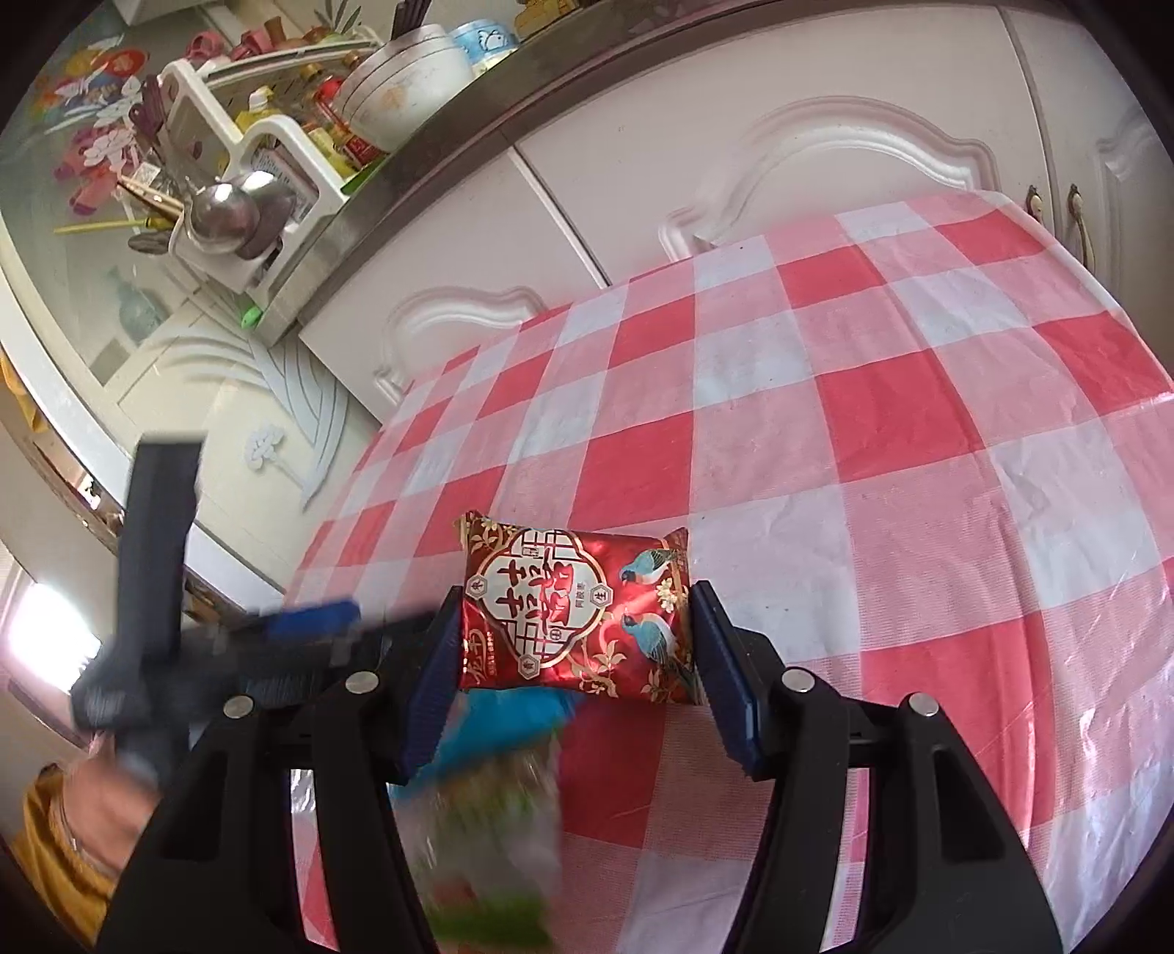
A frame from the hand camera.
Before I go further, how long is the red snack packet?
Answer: Approximately 5.7 cm
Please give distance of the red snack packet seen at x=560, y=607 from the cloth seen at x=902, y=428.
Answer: Approximately 12.7 cm
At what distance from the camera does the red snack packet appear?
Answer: Approximately 10.9 cm
